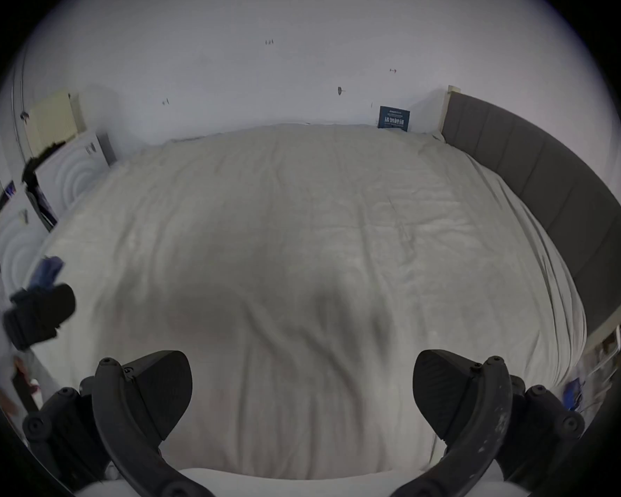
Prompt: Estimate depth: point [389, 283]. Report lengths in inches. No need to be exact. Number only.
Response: 10

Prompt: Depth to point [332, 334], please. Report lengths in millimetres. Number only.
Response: 214

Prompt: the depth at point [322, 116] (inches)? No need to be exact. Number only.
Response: 35

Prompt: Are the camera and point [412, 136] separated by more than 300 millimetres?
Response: Yes

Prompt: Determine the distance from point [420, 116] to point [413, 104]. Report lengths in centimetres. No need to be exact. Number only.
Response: 9

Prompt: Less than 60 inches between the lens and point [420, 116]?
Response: Yes

